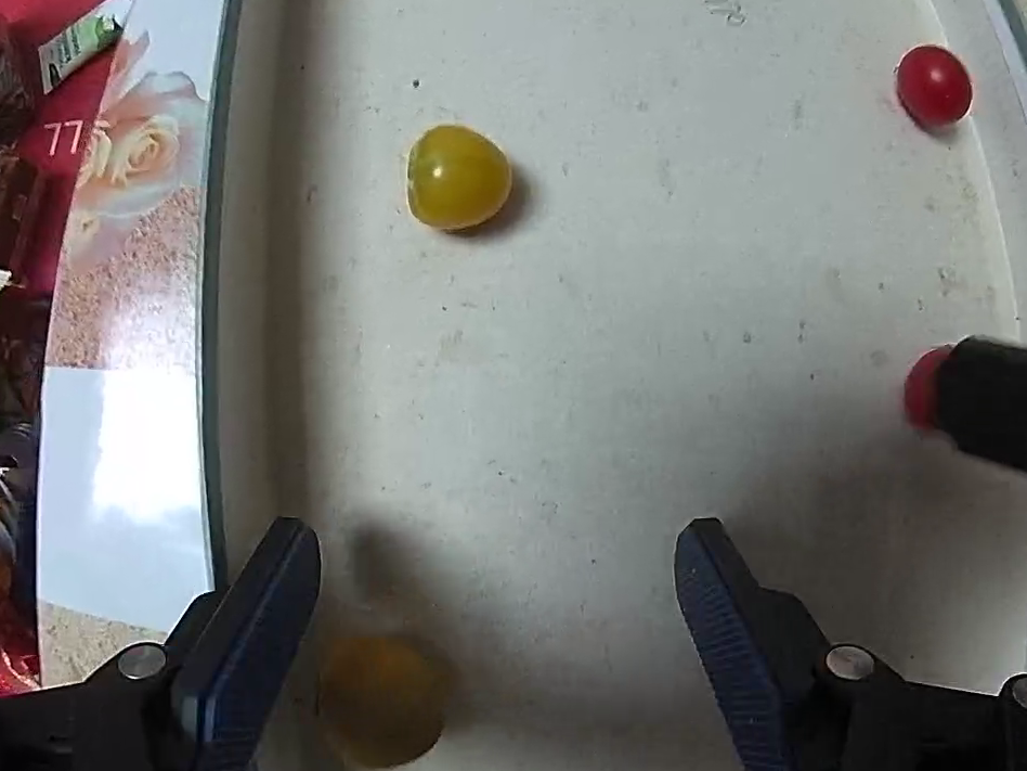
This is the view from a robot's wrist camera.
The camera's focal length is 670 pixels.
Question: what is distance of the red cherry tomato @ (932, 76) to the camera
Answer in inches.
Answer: The depth is 5.5in.

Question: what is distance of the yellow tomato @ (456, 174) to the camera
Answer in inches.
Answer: The depth is 5.1in.

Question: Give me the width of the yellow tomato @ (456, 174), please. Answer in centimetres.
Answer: About 2.2cm.

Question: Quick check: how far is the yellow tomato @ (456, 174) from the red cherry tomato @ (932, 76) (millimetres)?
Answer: They're about 129mm apart.

